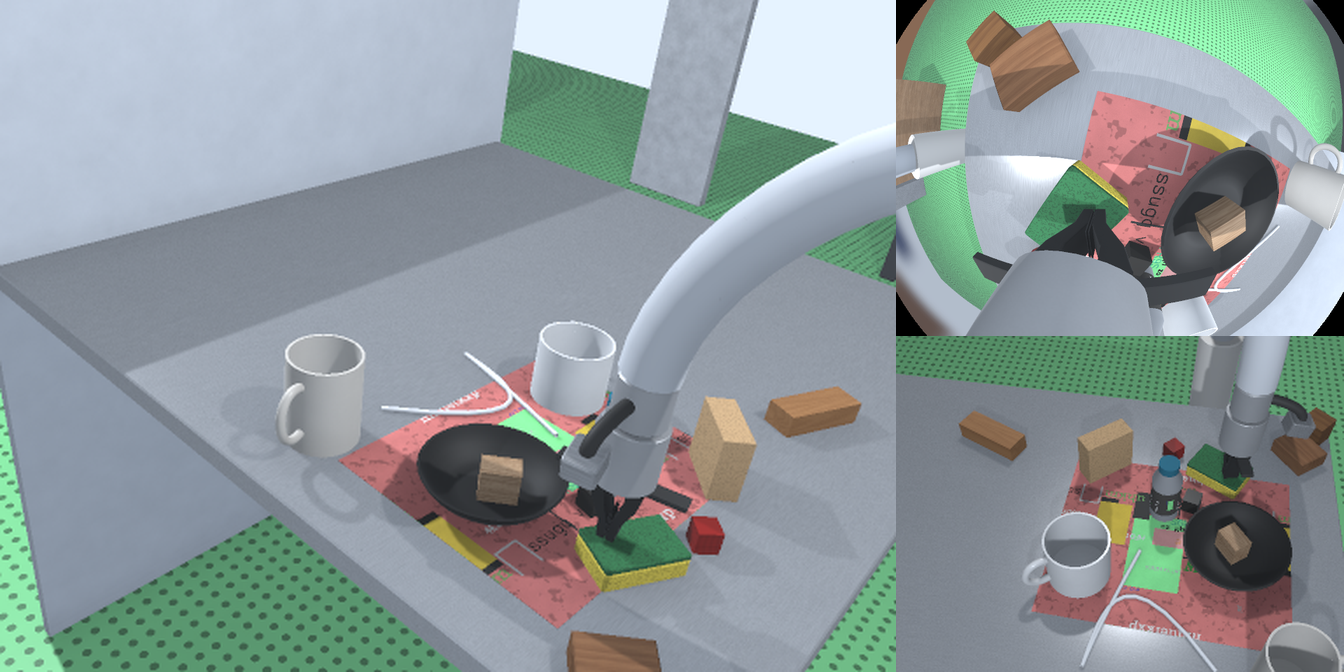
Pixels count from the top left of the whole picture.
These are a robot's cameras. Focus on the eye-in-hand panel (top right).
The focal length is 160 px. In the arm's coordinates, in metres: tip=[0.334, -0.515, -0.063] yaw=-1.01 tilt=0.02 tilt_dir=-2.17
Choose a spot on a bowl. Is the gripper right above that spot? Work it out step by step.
Bowl: at (1221, 180)
Spot straight below the gripper: (1096, 218)
Error right in the picture ≈ 0.125 m
Error up in the picture ≈ 0.021 m
Picture right, in the arm's axes = (cos(yaw), sin(yaw)) = (cos(-1.01), sin(-1.01)) = (0.532, -0.847)
Picture up, in the arm's axes = (-sin(yaw), cos(yaw)) = (0.847, 0.532)
Move = error right * picture right + error up * picture up = 0.125 * (0.532, -0.847) + 0.021 * (0.847, 0.532) = (0.084, -0.095) m
Goal = tip + move = (0.334, -0.515) + (0.084, -0.095) = (0.418, -0.610) m
Length of the move = sqrt(0.084^2 + (-0.095)^2) = 0.127 m
Lined up (within 0.02 m)? 0.127 >= 0.02, so no
